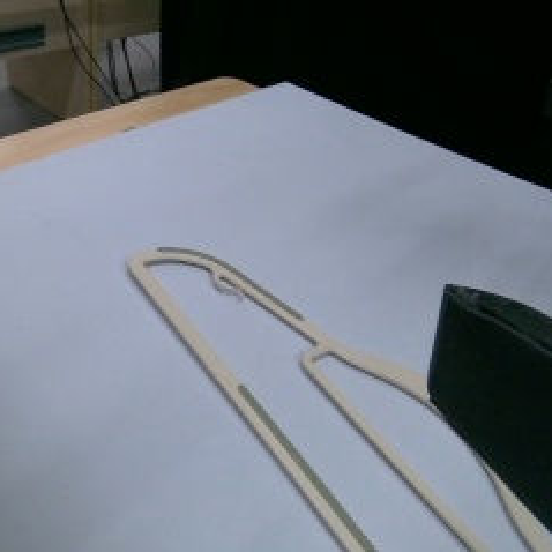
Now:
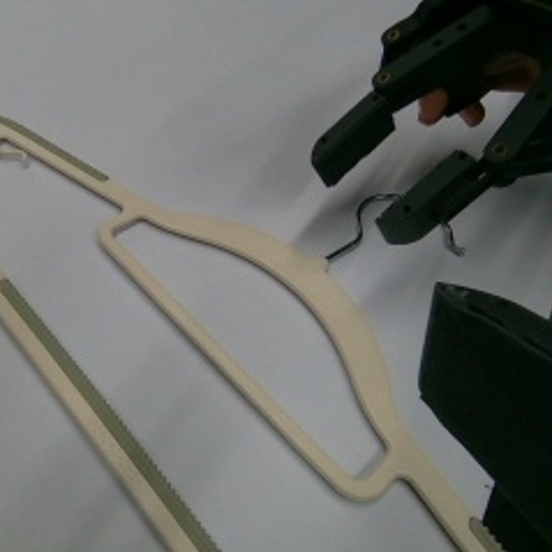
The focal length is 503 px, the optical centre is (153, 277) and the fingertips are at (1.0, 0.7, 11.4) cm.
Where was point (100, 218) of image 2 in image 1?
[300, 348]
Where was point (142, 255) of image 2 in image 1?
[335, 380]
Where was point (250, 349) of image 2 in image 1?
[421, 463]
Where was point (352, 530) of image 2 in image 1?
out of view
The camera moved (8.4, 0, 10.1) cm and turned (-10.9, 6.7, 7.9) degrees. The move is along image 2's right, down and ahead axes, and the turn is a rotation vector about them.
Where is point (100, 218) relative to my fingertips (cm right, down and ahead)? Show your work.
In image 1: (300, 348)
Lens distortion: small
With the camera's turn undone = (300, 348) rotated by (10.9, -6.7, -7.9) degrees = (239, 235)
Shift in x = 239 − 100 = 139 px
Pixels from centre = 239 − 153 = 86 px
Depth = (focal length × move right − pixels from centre × move ahead) / shift = (503 × 8.4 − 86 × 10.1) / 139 = (4225.2 − 868.6) / 139 = 3356.6 / 139 = 24.1 cm
Right of the camera = (x − centre x) × depth / focal length = (100 − 153) × 24.1 / 503 = -2.5 cm
Down from the camera = (y − centre y) × depth / focal length = (218 − 277) × 24.1 / 503 = -2.8 cm
Offset = (right, down, depth) − fingertips = (-2.5, -2.8, 24.1) − (1.0, 0.7, 11.4) = (-3.5, -3.5, 12.7) cm
Between the fingers? no
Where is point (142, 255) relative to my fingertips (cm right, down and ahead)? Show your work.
In image 1: (335, 380)
Lens distortion: small
With the camera's turn undone = (335, 380) rotated by (10.9, -6.7, -7.9) degrees = (274, 261)
Shift in x = 274 − 142 = 132 px
Pixels from centre = 274 − 153 = 121 px
Depth = (focal length × move right − pixels from centre × move ahead) / shift = (503 × 8.4 − 121 × 10.1) / 132 = (4225.2 − 1222.1) / 132 = 3003.1 / 132 = 22.8 cm
Right of the camera = (x − centre x) × depth / focal length = (142 − 153) × 22.8 / 503 = -0.5 cm
Down from the camera = (y − centre y) × depth / focal length = (255 − 277) × 22.8 / 503 = -1.0 cm
Offset = (right, down, depth) − fingertips = (-0.5, -1.0, 22.8) − (1.0, 0.7, 11.4) = (-1.5, -1.7, 11.4) cm
Between the fingers? no
